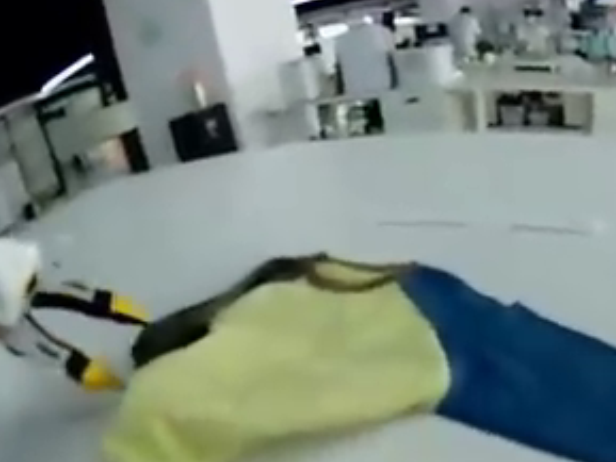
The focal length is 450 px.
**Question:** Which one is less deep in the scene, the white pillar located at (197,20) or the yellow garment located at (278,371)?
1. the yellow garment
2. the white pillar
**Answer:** 1

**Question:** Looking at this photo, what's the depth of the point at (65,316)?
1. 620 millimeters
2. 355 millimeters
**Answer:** 1

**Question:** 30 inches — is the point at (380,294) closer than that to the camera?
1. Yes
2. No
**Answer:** 1

